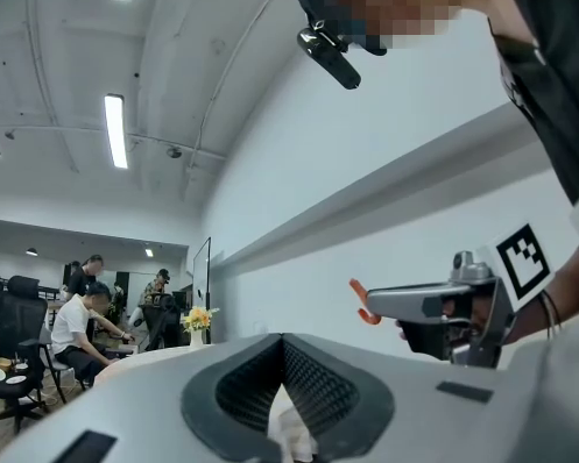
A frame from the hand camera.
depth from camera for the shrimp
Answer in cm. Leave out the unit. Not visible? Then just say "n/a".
17.1
